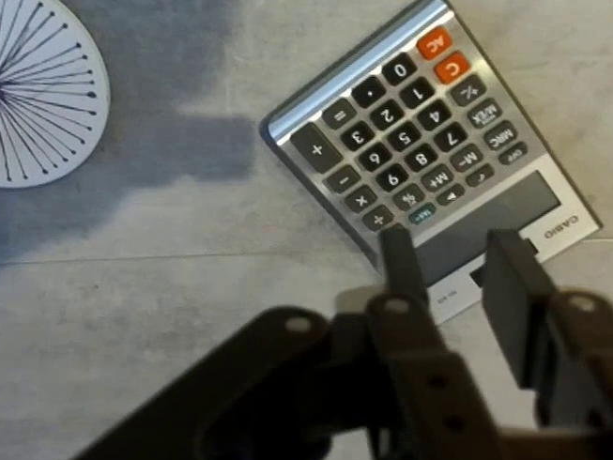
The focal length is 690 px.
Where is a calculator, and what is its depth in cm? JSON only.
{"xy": [407, 140], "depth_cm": 32.3}
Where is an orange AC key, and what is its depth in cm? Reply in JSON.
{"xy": [453, 67], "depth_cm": 30.7}
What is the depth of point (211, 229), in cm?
36.3
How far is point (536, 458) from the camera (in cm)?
9.1
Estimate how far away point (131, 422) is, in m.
0.096
